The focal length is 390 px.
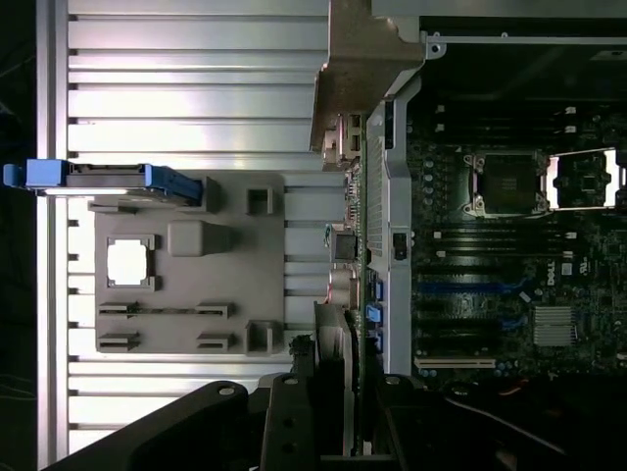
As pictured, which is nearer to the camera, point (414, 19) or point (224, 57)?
point (414, 19)

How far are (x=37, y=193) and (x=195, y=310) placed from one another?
0.626ft

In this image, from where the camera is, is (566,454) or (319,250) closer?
(566,454)

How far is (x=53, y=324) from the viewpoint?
0.45 meters

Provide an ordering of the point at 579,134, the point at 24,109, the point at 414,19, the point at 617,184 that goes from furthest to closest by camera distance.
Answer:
the point at 24,109 > the point at 579,134 > the point at 617,184 > the point at 414,19

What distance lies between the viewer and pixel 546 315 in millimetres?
428

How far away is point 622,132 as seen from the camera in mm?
430

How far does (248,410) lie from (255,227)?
0.35 meters

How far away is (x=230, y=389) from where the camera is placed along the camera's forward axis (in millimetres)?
103

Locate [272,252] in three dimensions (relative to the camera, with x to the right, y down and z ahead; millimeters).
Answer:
(-46, 14, 446)

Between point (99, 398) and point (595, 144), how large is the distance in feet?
2.12

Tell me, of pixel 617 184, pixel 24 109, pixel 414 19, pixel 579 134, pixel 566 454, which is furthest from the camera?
pixel 24 109

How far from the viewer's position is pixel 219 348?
42.4 centimetres

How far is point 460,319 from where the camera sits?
1.418 feet

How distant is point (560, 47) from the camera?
0.957ft

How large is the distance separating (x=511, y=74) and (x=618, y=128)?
0.18 m

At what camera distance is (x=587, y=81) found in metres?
0.38

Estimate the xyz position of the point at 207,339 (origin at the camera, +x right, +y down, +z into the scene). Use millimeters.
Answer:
(-116, 109, 424)

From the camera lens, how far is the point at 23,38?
51.03 inches

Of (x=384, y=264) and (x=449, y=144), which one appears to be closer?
(x=384, y=264)

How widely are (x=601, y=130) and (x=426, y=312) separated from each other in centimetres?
28.4

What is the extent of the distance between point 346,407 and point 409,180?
0.20 meters

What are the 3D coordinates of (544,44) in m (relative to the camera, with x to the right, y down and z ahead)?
(0.172, -0.145, 0.283)
